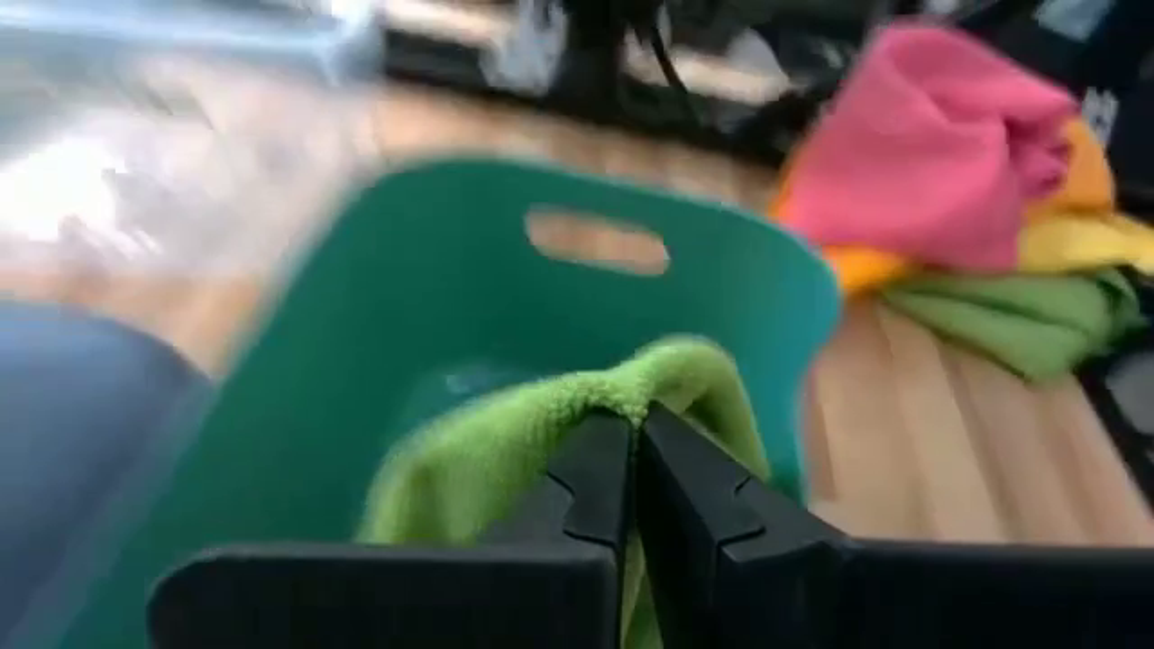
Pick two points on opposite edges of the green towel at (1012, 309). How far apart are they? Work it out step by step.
Actual size ≈ 6.3 cm
Endpoints: (1011, 276), (1014, 370)
Size in pixels = √((1014 - 1011)² + (370 - 276)²) = 94 px
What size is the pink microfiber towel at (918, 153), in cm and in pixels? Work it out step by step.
Actual size ≈ 13.8 cm
Endpoints: (832, 106), (1023, 211)
Size in pixels = √((1023 - 832)² + (211 - 106)²) = 218 px
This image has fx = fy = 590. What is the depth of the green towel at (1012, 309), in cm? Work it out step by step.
Distance = focal length · actual size / size in pixels = 590 · 6.3 / 94 = 39.5 cm
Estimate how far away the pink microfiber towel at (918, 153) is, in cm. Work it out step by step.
Distance = focal length · actual size / size in pixels = 590 · 13.8 / 218 = 37.3 cm
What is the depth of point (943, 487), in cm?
30.8
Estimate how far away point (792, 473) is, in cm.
20.7
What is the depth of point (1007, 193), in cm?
35.7
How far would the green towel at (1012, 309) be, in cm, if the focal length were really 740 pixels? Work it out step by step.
Distance = focal length · actual size / size in pixels = 740 · 6.3 / 94 = 49.6 cm
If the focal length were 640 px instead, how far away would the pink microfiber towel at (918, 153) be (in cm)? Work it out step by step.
Distance = focal length · actual size / size in pixels = 640 · 13.8 / 218 = 40.5 cm
